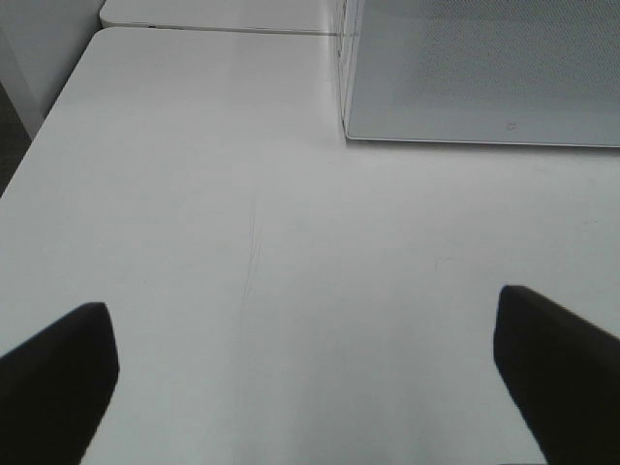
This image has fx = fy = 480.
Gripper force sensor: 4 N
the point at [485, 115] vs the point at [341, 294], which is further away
The point at [485, 115] is the farther one.
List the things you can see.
Pale flat surface, grey panel, two dark gripper fingers
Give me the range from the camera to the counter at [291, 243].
It's 0.452 m away.
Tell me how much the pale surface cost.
I can't tell its price from a photo.
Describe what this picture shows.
A mostly bare, pale flat surface with a grey panel standing at the upper right and two dark, blurry gripper fingers at the lower corners.
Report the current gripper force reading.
The gripper force sensor reads 4 N.
